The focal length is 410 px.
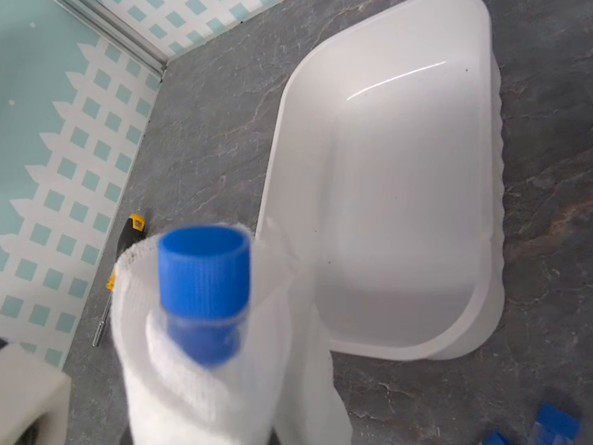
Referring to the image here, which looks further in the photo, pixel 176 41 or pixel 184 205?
pixel 176 41

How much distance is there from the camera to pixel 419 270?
1.083 feet

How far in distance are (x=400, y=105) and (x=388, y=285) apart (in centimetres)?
14.9

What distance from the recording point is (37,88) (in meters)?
0.622

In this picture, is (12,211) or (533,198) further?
(12,211)

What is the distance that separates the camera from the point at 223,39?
64.4cm

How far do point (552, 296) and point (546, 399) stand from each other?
0.053 meters

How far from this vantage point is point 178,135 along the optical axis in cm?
62.6

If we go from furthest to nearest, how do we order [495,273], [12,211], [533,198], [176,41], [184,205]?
1. [176,41]
2. [12,211]
3. [184,205]
4. [533,198]
5. [495,273]

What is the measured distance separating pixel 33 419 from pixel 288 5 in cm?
57.6

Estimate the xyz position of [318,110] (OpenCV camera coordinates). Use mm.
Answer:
(17, -101, 408)

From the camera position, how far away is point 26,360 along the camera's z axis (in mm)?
95

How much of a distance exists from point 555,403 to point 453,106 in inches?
7.85

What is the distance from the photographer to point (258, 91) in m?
0.535

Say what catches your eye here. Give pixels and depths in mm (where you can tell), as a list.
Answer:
- white tray (377, 161): 382 mm
- blue-capped test tube (204, 285)

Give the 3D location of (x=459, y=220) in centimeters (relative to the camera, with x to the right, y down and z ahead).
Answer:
(10.8, -0.3, 32.7)

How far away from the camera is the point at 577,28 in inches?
13.02

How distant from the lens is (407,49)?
1.214 feet
